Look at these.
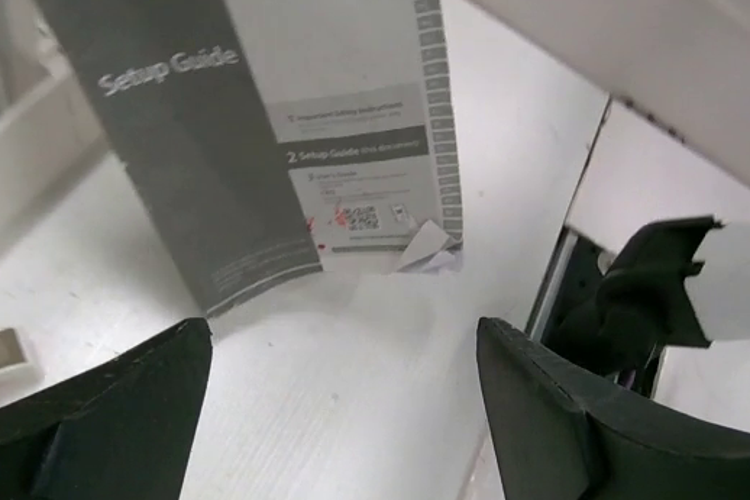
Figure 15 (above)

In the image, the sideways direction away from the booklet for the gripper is right.
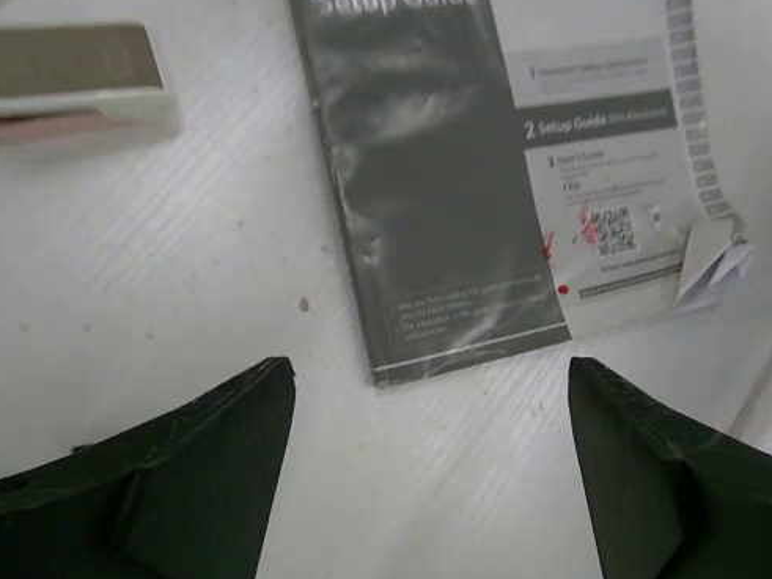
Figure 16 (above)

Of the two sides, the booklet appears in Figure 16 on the right.
